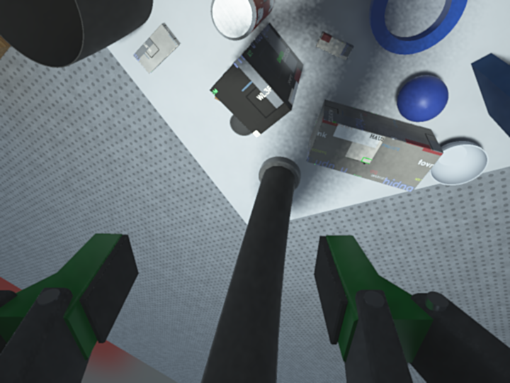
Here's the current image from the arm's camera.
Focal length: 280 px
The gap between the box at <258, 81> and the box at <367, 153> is 6.8 cm.
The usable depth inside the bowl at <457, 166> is 3.2 cm.
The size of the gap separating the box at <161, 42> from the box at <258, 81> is 10.9 cm.
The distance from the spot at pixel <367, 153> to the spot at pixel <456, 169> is 19.1 cm.
